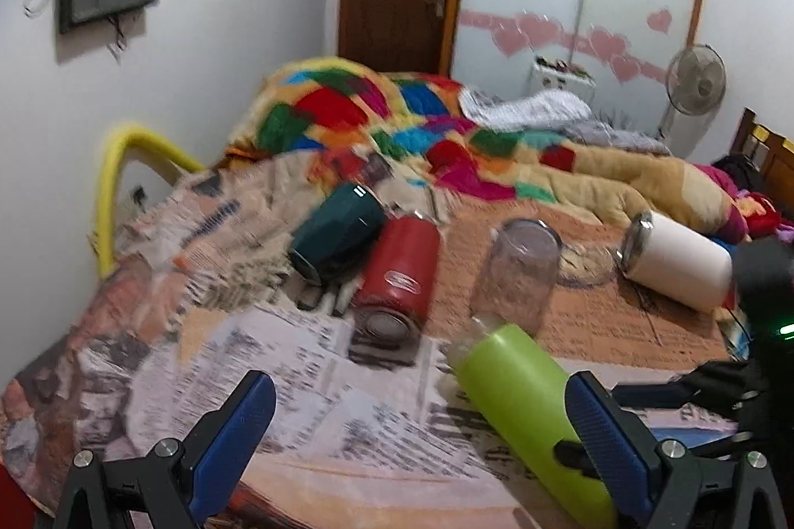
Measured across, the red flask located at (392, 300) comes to 5.5 centimetres.
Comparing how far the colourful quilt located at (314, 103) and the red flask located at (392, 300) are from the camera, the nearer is the red flask.
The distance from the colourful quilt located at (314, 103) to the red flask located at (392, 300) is 61.2 centimetres.
